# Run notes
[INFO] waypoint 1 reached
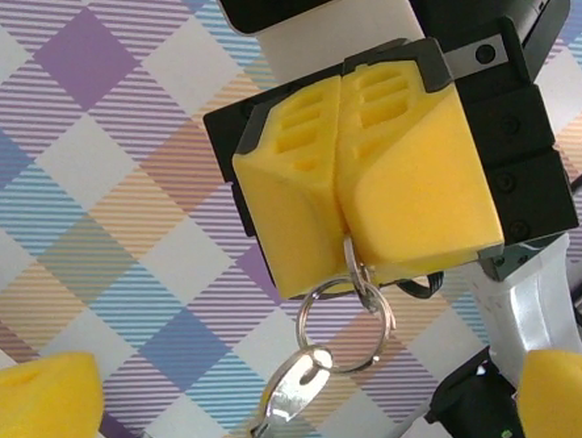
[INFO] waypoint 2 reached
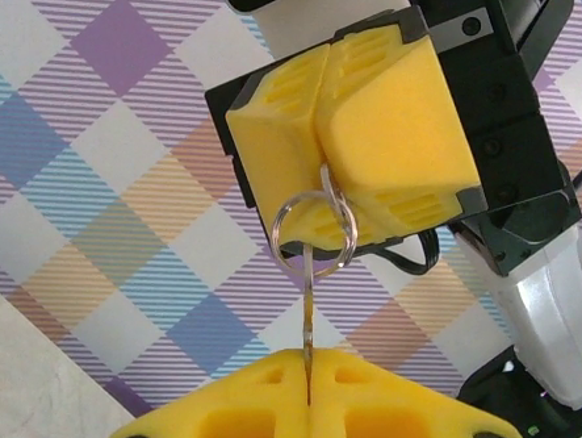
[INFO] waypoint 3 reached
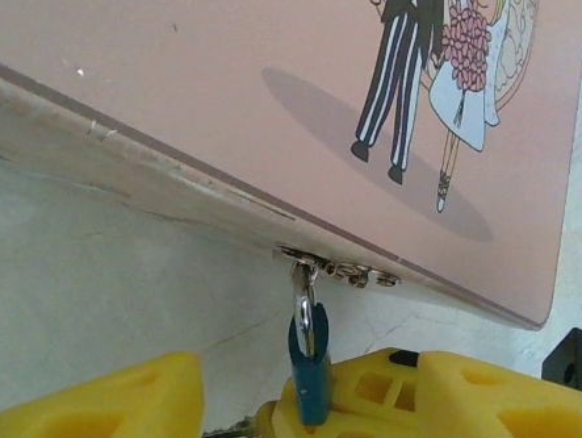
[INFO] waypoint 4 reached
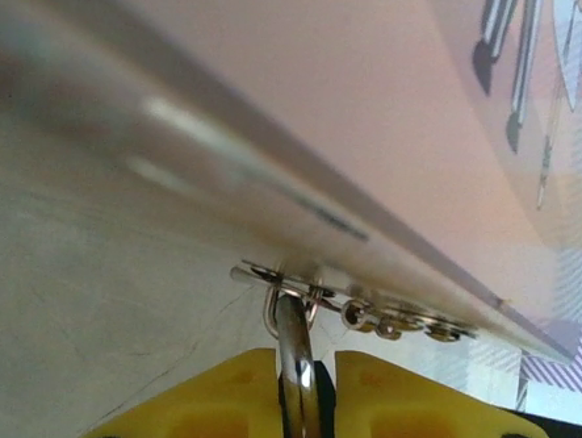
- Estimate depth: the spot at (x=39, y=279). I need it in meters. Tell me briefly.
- Approximately 0.105 metres.
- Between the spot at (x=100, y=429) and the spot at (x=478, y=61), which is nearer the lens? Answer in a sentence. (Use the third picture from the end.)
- The spot at (x=478, y=61) is nearer.
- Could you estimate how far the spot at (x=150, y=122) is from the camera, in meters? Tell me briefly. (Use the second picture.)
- Roughly 0.644 metres from the viewpoint.
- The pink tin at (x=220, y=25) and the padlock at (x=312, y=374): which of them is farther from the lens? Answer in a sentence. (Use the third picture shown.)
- The padlock is farther.
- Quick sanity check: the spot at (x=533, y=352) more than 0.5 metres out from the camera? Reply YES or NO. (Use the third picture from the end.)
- NO.
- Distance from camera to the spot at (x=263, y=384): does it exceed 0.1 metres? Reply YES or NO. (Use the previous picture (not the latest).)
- YES.
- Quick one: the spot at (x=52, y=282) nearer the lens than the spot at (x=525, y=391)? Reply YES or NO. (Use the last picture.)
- YES.
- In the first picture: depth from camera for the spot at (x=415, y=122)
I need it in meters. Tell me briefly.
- 0.090 metres from the camera.
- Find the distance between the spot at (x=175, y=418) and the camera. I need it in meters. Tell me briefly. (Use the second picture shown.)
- 0.069 metres, roughly.
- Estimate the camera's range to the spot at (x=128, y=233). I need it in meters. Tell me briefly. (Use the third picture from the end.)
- Approximately 0.677 metres.
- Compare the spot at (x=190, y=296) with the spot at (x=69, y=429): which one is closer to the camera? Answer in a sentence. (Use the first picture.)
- That's the spot at (x=69, y=429).
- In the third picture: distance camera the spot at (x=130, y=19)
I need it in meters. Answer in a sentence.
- It's about 0.066 metres away.
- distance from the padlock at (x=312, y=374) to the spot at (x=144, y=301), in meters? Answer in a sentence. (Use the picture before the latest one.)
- I get 0.061 metres.
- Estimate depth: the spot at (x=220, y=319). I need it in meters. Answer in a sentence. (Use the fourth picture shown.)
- Its depth is about 0.151 metres.
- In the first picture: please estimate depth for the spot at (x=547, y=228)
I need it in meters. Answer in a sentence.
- The spot at (x=547, y=228) sits about 0.148 metres away.
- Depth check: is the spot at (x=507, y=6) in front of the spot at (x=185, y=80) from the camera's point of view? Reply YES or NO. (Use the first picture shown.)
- YES.
